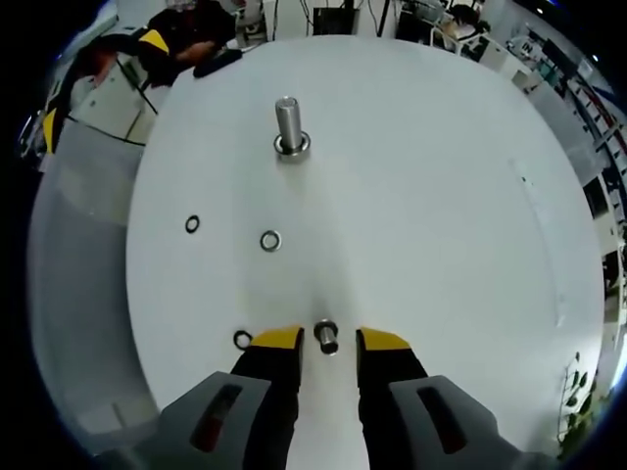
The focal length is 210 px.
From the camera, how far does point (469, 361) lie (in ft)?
0.471

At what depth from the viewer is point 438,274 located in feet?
0.554

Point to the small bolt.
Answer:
[325,336]

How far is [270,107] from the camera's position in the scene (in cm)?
22.6

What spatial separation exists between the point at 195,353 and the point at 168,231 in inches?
5.03

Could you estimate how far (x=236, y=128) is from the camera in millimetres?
215

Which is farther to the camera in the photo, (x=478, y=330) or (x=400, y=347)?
(x=478, y=330)

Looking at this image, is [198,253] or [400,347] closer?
[400,347]

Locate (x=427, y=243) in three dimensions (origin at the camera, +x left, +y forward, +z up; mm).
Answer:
(-100, 177, -3)

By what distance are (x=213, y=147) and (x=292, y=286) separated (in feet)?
0.614

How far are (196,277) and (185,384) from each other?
11.4cm

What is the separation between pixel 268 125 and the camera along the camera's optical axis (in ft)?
0.706

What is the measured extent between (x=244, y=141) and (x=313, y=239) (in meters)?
0.142

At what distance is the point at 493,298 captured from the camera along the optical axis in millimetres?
161

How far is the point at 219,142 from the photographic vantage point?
0.210 m

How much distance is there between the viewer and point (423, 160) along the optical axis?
0.669 feet

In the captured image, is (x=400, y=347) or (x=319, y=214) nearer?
(x=400, y=347)

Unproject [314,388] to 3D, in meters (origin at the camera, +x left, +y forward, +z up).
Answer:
(0.005, 0.142, -0.124)
